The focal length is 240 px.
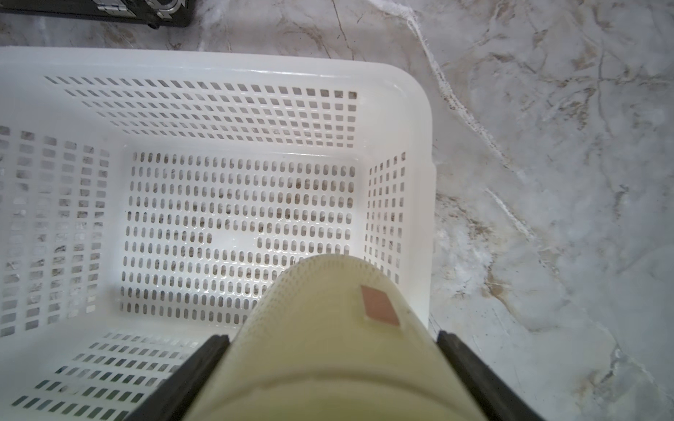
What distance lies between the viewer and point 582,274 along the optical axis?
0.254m

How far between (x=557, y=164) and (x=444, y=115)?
126 mm

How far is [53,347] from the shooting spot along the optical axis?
0.754 feet

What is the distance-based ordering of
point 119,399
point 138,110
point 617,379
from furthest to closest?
point 617,379 → point 138,110 → point 119,399

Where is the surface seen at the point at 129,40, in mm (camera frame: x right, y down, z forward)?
(-245, -187, 284)

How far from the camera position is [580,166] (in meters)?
0.256

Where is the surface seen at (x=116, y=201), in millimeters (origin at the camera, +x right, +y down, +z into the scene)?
(-252, -9, 277)

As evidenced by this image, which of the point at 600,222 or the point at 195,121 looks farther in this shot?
the point at 600,222

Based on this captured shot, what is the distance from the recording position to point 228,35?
0.906ft

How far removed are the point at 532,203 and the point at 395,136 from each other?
0.181m

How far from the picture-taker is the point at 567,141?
0.843 ft

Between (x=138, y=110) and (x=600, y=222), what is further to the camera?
(x=600, y=222)

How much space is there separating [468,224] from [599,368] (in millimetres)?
187

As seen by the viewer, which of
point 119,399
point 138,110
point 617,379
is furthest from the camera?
point 617,379

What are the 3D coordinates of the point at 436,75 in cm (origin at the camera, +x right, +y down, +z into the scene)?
(10.8, -13.6, 26.5)

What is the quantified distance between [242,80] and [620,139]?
0.371 meters

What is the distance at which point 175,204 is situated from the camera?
27.4 centimetres

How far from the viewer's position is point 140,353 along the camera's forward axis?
0.243m

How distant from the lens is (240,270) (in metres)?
0.272

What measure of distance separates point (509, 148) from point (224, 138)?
0.988 feet

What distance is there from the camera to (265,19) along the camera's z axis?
0.900 feet

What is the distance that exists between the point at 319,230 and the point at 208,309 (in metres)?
0.146

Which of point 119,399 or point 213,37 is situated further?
point 213,37
